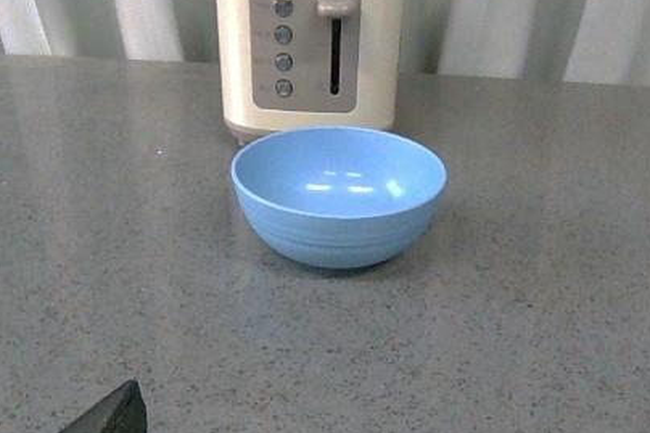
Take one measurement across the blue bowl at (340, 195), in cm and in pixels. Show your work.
Real size ~ 11.3 cm
Edge pixels: (238, 198), (436, 198)
Apparent size = 436 - 238 = 198 px
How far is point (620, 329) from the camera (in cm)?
36.2
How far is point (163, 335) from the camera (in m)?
0.344
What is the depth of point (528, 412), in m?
0.305
